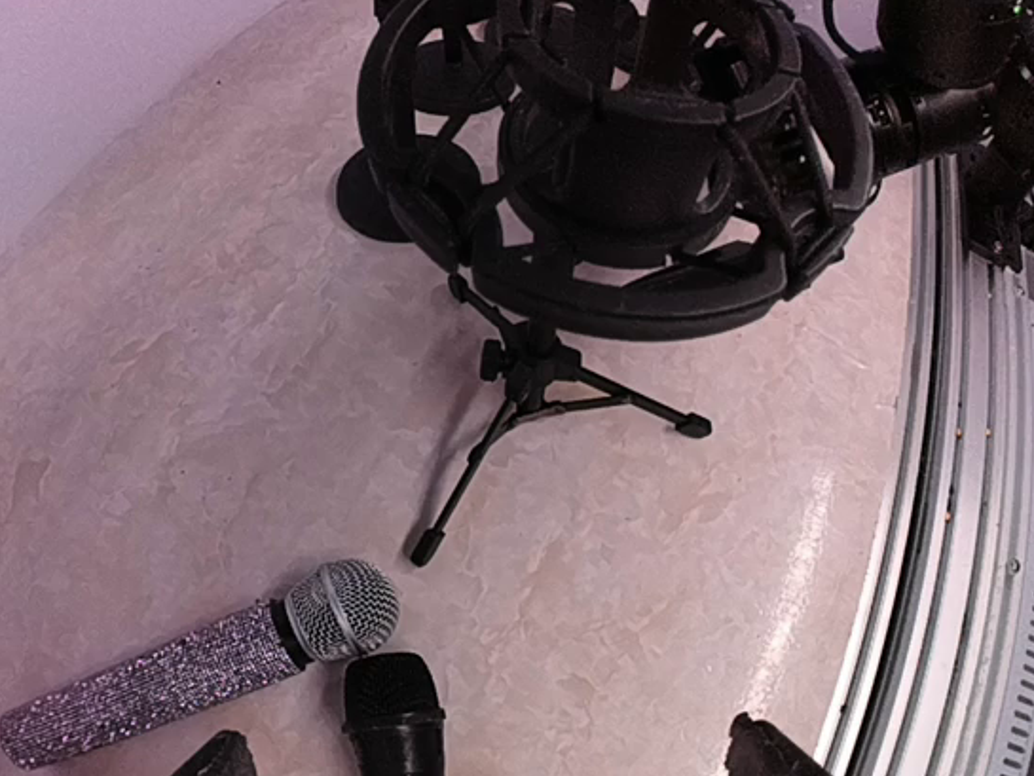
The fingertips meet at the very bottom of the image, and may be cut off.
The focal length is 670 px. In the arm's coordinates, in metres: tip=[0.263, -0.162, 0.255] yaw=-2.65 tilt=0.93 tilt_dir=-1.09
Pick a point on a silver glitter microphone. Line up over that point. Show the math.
Silver glitter microphone: at (342, 611)
Going straight down, the gripper lands at: (486, 757)
Offset right in the picture ≈ -0.066 m
Offset up in the picture ≈ 0.067 m
Picture right, in the arm's axes = (cos(yaw), sin(yaw)) = (cos(-2.65), sin(-2.65)) = (-0.882, -0.472)
Picture up, in the arm's axes = (-sin(yaw), cos(yaw)) = (0.472, -0.882)
Move = offset right × picture right + offset up × picture up = -0.066 × (-0.882, -0.472) + 0.067 × (0.472, -0.882) = (0.090, -0.028) m
New position = tip + move = (0.263, -0.162) + (0.090, -0.028) = (0.353, -0.190) m
Length of the move = √(0.090² + (-0.028)²) = 0.094 m
Lined up before moving (within 0.02 m)? 0.094 ≥ 0.02, so no
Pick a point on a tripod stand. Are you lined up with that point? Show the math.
Tripod stand: at (528, 357)
Going straight down, the gripper lands at: (486, 757)
Offset right in the picture ≈ 0.024 m
Offset up in the picture ≈ 0.191 m
Picture right, in the arm's axes = (cos(yaw), sin(yaw)) = (cos(-2.65), sin(-2.65)) = (-0.882, -0.472)
Picture up, in the arm's axes = (-sin(yaw), cos(yaw)) = (0.472, -0.882)
Move = offset right × picture right + offset up × picture up = 0.024 × (-0.882, -0.472) + 0.191 × (0.472, -0.882) = (0.069, -0.180) m
New position = tip + move = (0.263, -0.162) + (0.069, -0.180) = (0.332, -0.342) m
Length of the move = √(0.069² + (-0.180)²) = 0.193 m
Lined up (within 0.02 m)? 0.193 ≥ 0.02, so no
